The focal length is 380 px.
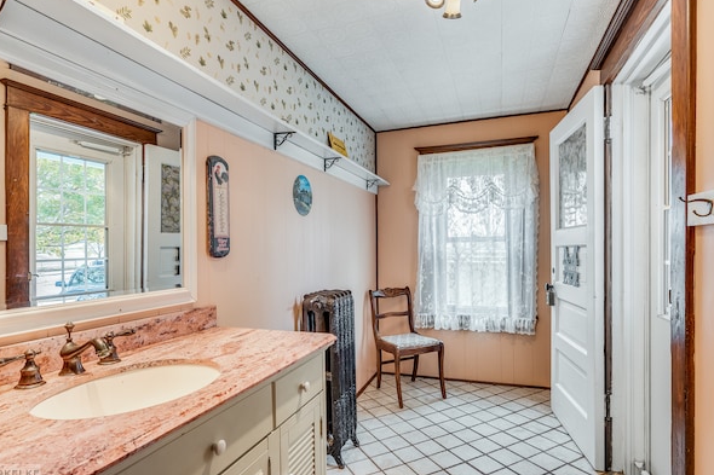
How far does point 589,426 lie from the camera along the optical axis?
7.09 feet

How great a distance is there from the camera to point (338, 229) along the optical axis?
2.97 metres

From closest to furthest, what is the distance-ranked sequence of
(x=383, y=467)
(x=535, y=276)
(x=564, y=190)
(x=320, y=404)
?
(x=320, y=404), (x=383, y=467), (x=564, y=190), (x=535, y=276)

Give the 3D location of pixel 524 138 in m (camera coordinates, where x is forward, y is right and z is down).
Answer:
(3.36, 1.47, -0.87)

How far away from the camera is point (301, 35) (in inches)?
82.4

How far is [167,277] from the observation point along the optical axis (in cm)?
148

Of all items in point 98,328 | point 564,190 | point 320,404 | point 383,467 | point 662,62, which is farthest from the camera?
point 564,190

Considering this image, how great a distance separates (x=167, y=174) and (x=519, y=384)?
3279 mm

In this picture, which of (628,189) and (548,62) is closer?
(628,189)

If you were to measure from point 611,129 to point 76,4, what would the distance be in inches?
92.4

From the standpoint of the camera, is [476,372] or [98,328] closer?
[98,328]

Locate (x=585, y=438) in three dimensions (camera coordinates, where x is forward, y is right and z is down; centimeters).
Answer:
(224, 134, 118)

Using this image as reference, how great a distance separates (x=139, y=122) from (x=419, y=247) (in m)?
2.67

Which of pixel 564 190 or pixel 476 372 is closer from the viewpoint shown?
pixel 564 190

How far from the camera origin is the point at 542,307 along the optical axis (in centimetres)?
331

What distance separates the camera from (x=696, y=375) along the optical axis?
113cm

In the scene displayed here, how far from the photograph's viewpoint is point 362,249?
3.48 metres

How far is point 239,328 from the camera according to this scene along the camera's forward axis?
164 centimetres

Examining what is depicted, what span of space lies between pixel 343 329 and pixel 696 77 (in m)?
1.89

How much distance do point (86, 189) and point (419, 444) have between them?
7.43 feet

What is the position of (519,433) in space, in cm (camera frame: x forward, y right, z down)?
(253, 108, 130)

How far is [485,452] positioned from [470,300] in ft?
4.60

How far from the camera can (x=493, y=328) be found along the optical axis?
3393 mm
